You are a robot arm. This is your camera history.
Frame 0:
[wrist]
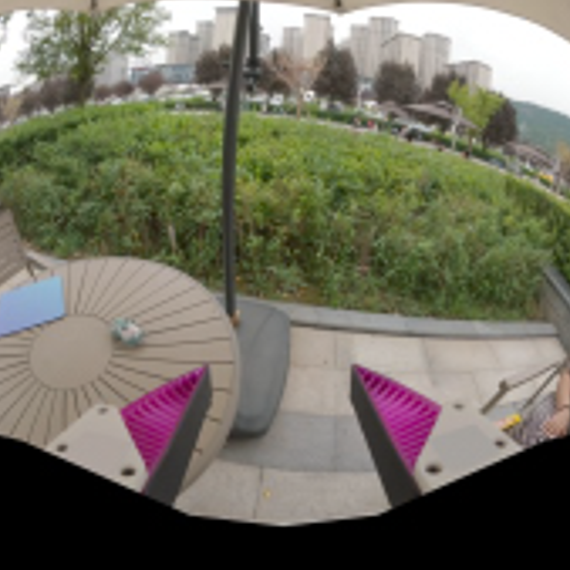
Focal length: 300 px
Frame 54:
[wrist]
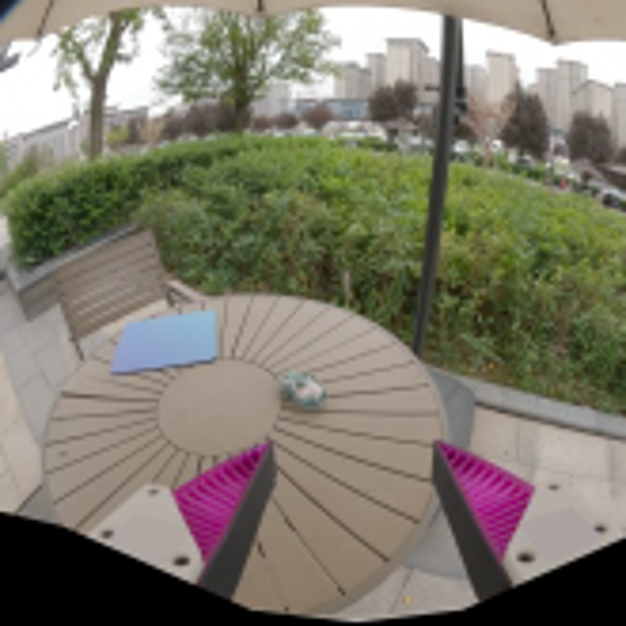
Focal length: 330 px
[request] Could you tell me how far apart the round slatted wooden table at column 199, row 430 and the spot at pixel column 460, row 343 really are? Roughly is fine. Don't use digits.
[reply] One hundred fifty-seven centimetres.
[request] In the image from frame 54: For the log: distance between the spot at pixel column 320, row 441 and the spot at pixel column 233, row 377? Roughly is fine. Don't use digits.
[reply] Twenty-three centimetres.
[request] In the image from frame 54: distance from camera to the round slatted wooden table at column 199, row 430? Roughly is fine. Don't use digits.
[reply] Fifty-two centimetres.
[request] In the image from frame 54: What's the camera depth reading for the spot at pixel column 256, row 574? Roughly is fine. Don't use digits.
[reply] Thirty-one centimetres.
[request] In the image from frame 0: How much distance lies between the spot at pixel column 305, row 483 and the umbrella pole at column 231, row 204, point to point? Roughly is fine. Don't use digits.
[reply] One hundred twenty-four centimetres.
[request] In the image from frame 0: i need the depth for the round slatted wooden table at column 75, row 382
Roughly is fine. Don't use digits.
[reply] Forty-seven centimetres.
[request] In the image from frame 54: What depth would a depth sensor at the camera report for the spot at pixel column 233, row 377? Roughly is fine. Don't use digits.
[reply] Sixty-three centimetres.
